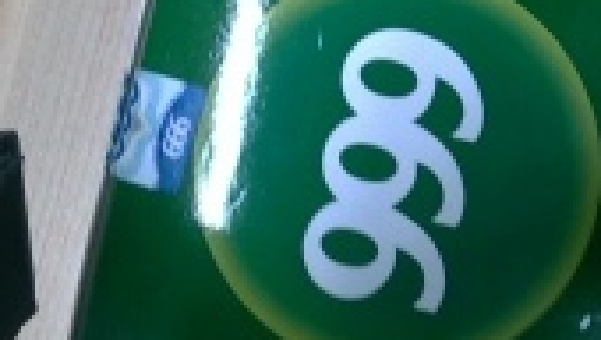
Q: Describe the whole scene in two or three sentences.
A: A glossy green box fills most of the view, printed with three large white digits inside a green circle with a yellowish rim. A small blue and white sticker sits at its left edge, and a bright streak of light reflects off its surface. Part of a black object shows at the far left.
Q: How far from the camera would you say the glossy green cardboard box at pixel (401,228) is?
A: Approx. 4.1 inches.
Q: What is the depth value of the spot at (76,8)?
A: Approx. 7.2 inches.
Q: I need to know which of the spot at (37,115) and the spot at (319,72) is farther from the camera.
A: The spot at (37,115).
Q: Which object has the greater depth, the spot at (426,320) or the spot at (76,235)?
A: The spot at (76,235).
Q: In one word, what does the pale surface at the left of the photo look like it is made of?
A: Wood
